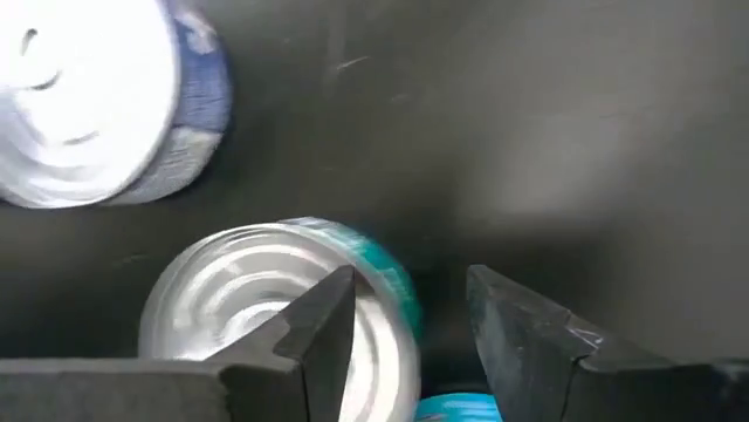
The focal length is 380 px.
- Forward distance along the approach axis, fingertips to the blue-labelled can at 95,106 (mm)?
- 28 millimetres
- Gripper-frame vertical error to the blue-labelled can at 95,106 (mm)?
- 47 millimetres up
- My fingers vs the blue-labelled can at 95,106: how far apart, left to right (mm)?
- 101 millimetres to the left
